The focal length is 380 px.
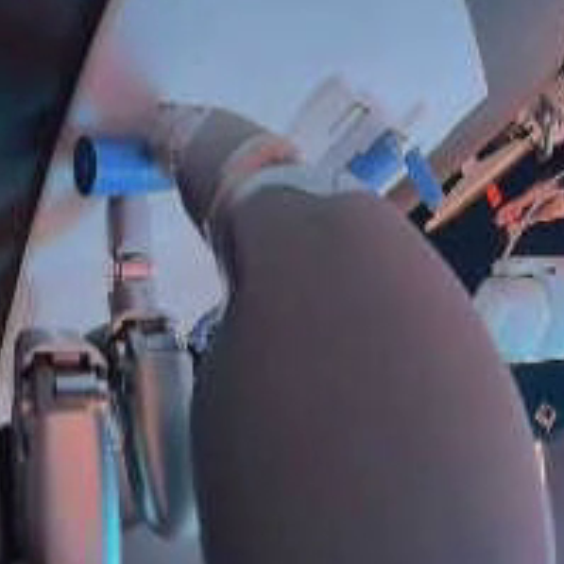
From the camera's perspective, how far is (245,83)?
0.424 ft

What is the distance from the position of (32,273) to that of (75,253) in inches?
0.76

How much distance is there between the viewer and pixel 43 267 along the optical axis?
0.443 ft

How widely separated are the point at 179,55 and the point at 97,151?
3.3 centimetres

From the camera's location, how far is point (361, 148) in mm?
196

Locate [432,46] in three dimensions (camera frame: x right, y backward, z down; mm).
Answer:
(87, -194, -104)

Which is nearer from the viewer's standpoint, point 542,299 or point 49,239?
point 49,239

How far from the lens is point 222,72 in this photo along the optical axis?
4.60 inches

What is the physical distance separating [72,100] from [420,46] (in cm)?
17.5

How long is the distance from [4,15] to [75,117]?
0.108ft

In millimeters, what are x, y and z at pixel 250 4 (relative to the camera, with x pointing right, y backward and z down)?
(-7, -101, -65)

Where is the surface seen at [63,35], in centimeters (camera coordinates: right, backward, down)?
(-5.0, -7.4, -4.8)

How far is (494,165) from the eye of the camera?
158.3 cm

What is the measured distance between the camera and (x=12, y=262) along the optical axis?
4.86 inches

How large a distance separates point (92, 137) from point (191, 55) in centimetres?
3.5

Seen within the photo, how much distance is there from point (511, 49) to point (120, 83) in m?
0.350

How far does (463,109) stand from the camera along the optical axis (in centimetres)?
34.1

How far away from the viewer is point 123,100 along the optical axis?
0.099 m

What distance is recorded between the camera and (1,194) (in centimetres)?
9.6
